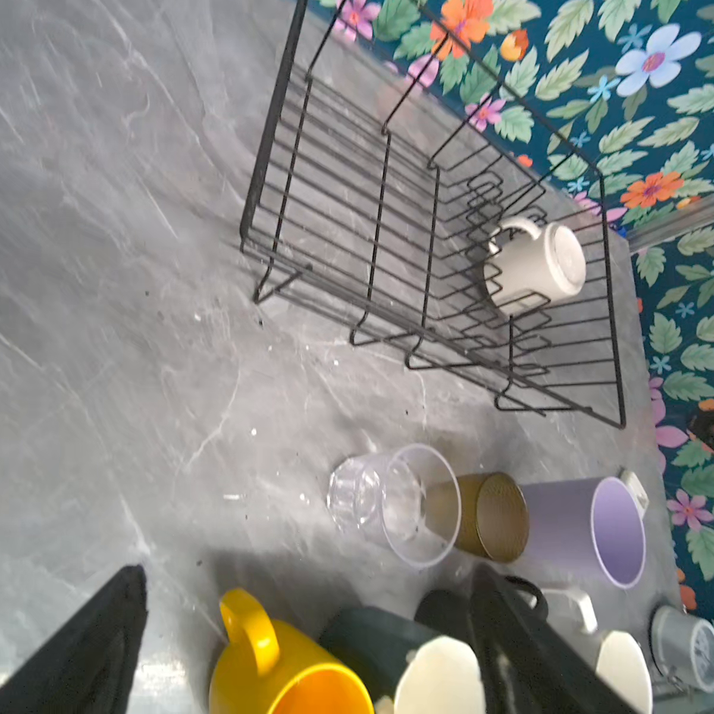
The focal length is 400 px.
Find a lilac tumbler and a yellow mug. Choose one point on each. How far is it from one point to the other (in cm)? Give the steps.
Lilac tumbler: at (588, 534), depth ≈ 33.7 cm
Yellow mug: at (275, 673), depth ≈ 23.1 cm
Difference in the image plane ≈ 25.9 cm
Depth difference = 33.7 − 23.1 = 10.6 cm
Distance = √(difference in the image plane² + depth difference²) = √(25.9² + 10.6²) = 28.0 cm
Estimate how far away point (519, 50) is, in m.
0.542
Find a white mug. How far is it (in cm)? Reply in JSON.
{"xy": [536, 269], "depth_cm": 44.3}
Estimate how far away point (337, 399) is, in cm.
39.4
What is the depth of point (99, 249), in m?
0.316
